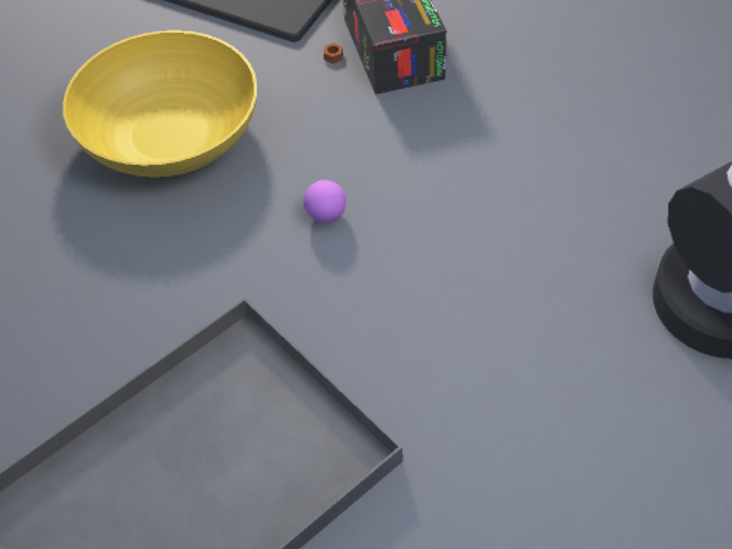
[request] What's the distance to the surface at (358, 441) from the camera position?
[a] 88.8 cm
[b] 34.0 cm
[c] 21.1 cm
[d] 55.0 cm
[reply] a
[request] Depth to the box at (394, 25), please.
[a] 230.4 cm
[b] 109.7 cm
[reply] b
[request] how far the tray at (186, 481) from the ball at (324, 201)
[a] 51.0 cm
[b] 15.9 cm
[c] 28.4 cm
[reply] c
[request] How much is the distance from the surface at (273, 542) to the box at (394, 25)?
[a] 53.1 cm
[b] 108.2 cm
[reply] a
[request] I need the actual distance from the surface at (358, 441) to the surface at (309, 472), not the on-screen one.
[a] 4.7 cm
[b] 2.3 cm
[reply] a
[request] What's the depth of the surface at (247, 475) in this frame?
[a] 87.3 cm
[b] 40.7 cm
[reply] a
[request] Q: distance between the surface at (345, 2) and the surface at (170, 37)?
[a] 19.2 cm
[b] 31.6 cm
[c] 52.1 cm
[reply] a
